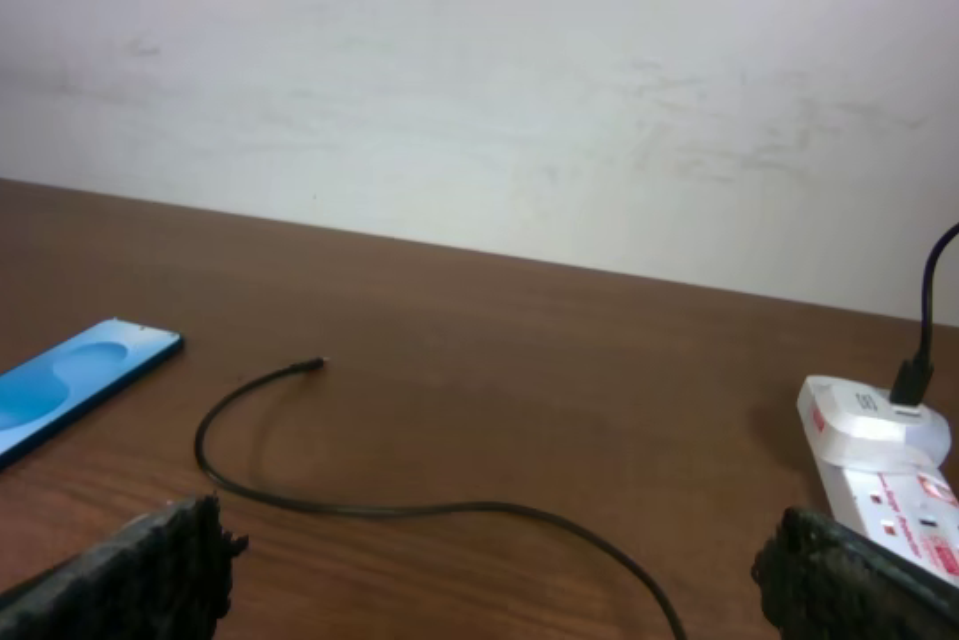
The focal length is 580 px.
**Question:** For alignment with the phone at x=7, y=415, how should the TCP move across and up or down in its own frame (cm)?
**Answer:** Left by 30.1cm and down by 12.5cm.

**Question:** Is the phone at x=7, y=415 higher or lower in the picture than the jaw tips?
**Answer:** Higher.

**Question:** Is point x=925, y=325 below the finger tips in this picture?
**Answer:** No.

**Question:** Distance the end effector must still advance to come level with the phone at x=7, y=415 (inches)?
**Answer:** About 8.5in.

